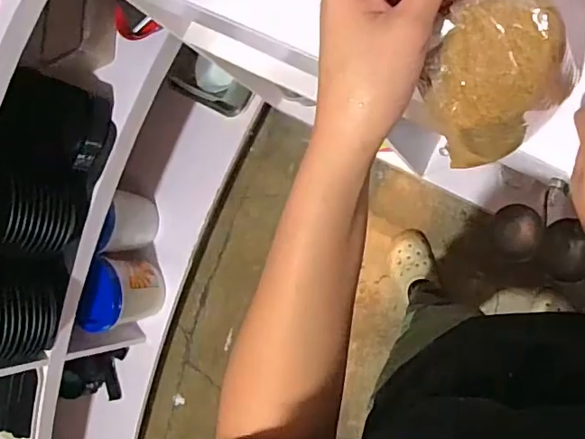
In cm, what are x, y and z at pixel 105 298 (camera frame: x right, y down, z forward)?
(-43.0, 16.6, 118.6)

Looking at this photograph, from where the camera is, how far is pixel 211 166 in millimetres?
1317

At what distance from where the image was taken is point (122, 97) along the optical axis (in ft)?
3.384

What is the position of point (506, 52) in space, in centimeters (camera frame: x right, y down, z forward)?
(11.0, -9.0, 27.0)

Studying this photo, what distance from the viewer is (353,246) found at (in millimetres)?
321

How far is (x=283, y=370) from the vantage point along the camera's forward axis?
32.4 cm

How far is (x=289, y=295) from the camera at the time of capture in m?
0.313

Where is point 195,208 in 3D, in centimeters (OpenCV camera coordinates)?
(-24.2, -2.5, 135.4)

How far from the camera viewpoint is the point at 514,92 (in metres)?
0.283

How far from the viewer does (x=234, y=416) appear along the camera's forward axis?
34.5cm

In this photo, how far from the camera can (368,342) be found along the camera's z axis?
4.276 ft

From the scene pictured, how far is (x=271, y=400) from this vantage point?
12.96 inches
